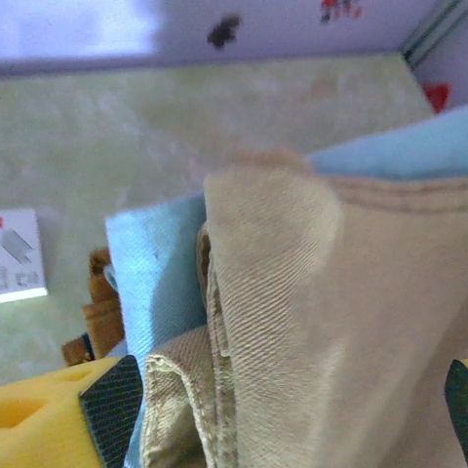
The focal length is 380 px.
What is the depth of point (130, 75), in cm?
32.6
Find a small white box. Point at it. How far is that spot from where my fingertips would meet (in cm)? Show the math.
Where the fingertips would meet: at (293, 353), depth: about 9.5 cm
Small white box: at (13, 252), depth: about 23.0 cm
Forward = object depth - fingertip depth = 23.0 - 9.5 = 13.5 cm
Right of the fingertips: about -16.9 cm
Down from the fingertips: about -1.9 cm
Total distance = sqrt(forward^2 + right^2 + down^2) = sqrt(13.5^2 + (-16.9)^2 + (-1.9)^2) = 21.7 cm
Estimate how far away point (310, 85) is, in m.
0.421
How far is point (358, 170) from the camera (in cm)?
23.5
